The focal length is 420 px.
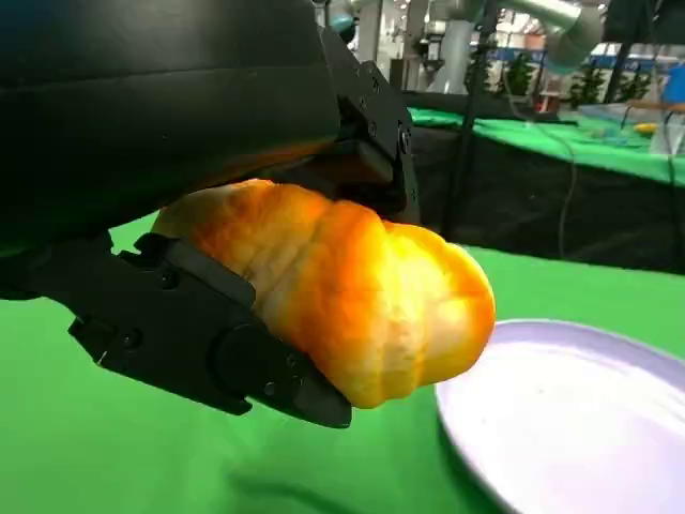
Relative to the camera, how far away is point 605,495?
0.214 m

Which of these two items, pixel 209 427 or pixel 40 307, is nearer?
pixel 209 427

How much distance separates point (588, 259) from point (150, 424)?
0.967 m

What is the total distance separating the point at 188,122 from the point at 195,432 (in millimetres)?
218

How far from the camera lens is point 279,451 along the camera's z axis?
9.00 inches

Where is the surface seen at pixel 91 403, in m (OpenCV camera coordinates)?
(-0.153, 0.087, 0.249)

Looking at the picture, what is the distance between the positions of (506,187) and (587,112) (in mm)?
735

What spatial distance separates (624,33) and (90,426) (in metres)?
2.794

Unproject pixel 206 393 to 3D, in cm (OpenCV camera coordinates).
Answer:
(-2.9, 2.8, 8.7)

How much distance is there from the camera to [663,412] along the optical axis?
269 mm

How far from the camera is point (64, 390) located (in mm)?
257

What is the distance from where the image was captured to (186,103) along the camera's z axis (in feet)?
0.207

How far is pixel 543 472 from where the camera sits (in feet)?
0.738

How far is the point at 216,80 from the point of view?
6.6 cm

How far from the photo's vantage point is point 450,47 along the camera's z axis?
62.97 inches

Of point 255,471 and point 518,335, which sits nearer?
point 255,471

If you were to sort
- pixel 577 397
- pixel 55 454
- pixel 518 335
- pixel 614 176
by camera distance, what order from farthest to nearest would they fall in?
pixel 614 176
pixel 518 335
pixel 577 397
pixel 55 454

